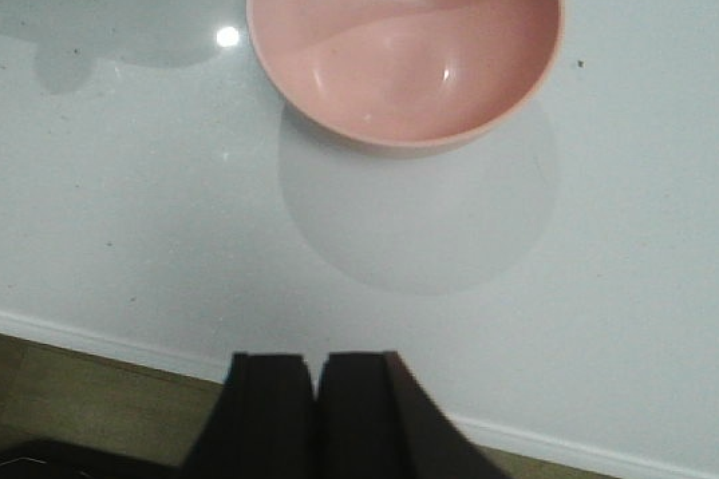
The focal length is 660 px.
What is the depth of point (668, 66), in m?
0.337
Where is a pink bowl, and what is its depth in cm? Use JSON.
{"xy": [407, 32], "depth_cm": 32.6}
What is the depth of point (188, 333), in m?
0.299
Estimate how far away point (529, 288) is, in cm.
30.4
